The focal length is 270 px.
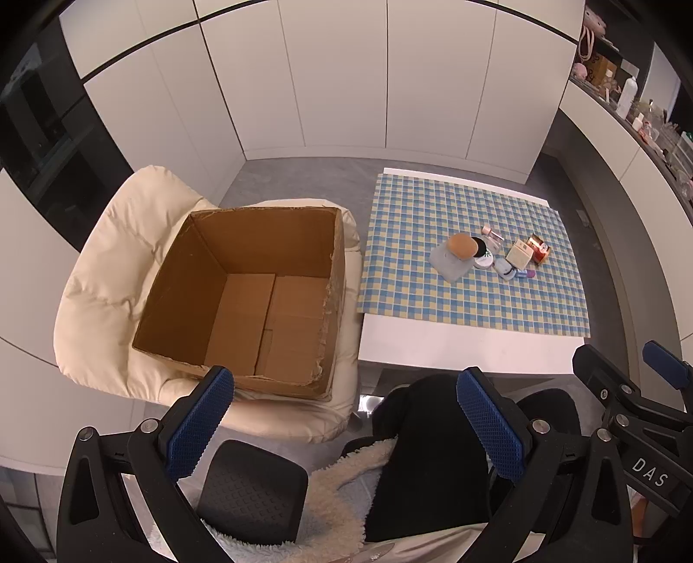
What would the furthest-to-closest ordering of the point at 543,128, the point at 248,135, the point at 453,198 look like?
the point at 248,135 > the point at 543,128 > the point at 453,198

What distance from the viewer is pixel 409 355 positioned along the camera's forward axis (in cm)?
46.6

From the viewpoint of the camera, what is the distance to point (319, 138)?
4.329ft

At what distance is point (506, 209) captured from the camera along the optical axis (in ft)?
2.01

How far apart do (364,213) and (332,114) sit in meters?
0.58

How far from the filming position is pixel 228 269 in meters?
0.58

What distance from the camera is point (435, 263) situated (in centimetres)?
53.7

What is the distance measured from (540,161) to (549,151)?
255 mm

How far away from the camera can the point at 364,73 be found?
3.039 ft

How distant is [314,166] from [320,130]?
21.9 cm

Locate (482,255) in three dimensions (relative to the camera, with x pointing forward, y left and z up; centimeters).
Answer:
(52.6, -30.0, 8.4)

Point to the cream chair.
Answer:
(108, 269)

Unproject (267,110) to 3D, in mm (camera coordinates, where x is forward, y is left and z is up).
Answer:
(1155, 422, 999)

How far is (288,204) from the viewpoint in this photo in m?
0.55

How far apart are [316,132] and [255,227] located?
3.707 feet

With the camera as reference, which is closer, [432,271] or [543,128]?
[432,271]

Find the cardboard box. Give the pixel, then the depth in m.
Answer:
(243, 299), 0.572 m

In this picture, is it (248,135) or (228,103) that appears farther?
(248,135)

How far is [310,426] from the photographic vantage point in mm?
367
